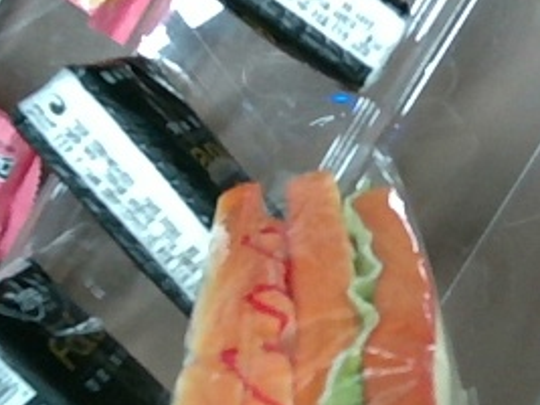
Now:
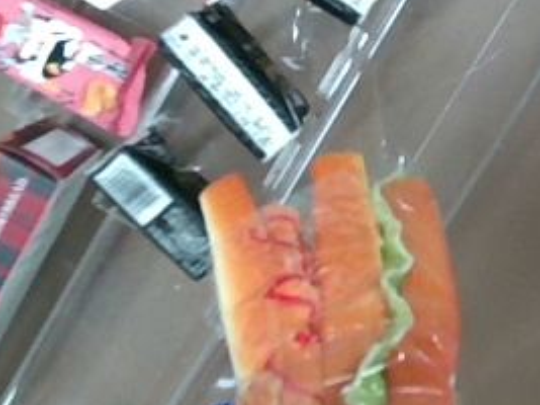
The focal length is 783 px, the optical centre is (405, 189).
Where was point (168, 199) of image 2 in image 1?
[30, 391]
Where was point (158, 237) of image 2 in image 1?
out of view
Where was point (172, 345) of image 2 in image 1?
out of view
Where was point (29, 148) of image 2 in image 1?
out of view
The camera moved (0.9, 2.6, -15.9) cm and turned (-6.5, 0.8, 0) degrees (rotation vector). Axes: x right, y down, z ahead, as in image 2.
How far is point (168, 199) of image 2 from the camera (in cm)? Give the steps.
Same point in image 1: (30, 391)
Lens distortion: small
Corrected for the turn = (30, 391) rotated by (6.5, -0.8, 0) degrees = (25, 300)
Shift in x = 25 - 168 = -143 px
Pixels from centre = 25 - 405 = -380 px
Depth = (focal length * move right - pixels from centre * move ahead) / shift = (783 * 0.9 - (-380) * (-15.9)) / (-143) = (704.7 - 6042) / (-143) = -5337.3 / (-143) = 37.3 cm
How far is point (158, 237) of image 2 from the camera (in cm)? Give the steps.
Same point in image 1: out of view, so can't triangulate
Depth: about 37.6 cm
